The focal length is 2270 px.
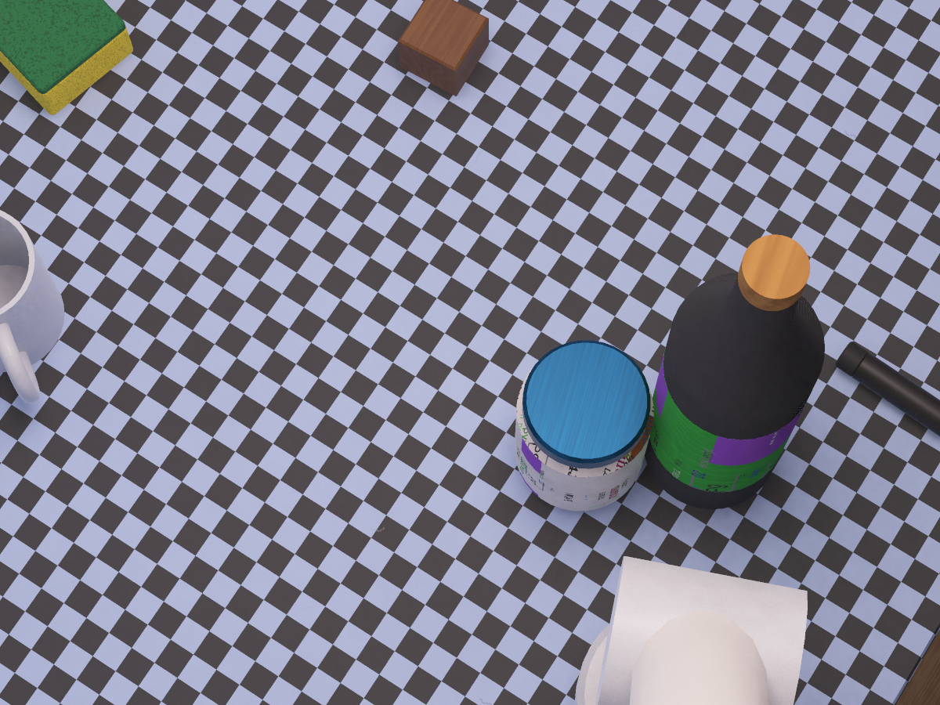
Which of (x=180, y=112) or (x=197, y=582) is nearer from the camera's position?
(x=197, y=582)

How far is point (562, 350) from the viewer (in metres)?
1.194

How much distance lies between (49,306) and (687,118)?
388 mm

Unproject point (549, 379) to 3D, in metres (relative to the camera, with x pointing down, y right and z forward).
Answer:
(0.014, 0.042, 1.189)

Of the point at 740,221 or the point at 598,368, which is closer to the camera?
the point at 598,368

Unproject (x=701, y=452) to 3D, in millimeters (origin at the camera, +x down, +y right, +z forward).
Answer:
(51, 119, 1169)

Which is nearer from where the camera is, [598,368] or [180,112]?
[598,368]

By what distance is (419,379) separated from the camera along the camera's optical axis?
1.297m

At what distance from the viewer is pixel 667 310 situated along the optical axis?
130.9cm

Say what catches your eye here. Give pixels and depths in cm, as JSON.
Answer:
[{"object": "jar", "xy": [583, 425], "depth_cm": 118.2}, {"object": "mug", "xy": [27, 311], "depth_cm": 123.7}]

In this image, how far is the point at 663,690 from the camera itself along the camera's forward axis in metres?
0.960

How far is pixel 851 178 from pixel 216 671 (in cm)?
46.4

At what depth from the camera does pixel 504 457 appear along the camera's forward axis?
1.284 m

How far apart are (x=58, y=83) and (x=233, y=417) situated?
22.1 cm

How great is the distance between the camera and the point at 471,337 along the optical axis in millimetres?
1305

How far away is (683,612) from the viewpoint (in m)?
1.051

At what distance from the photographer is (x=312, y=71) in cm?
135.5

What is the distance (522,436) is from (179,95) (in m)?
0.319
